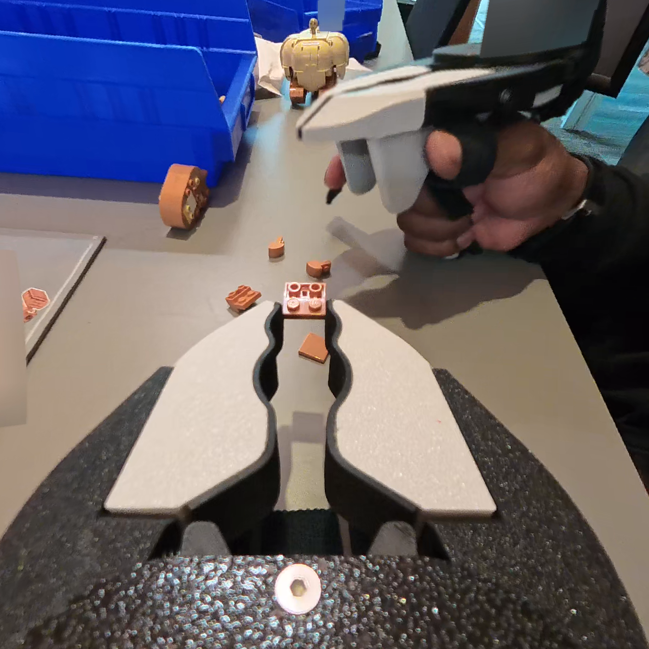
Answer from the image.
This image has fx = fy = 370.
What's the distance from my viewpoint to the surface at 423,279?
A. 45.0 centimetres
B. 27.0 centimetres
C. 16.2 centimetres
B
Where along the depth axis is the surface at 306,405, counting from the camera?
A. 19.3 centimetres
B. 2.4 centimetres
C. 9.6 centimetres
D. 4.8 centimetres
A
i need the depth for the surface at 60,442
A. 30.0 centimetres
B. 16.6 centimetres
B
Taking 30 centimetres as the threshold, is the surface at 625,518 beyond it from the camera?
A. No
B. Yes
A
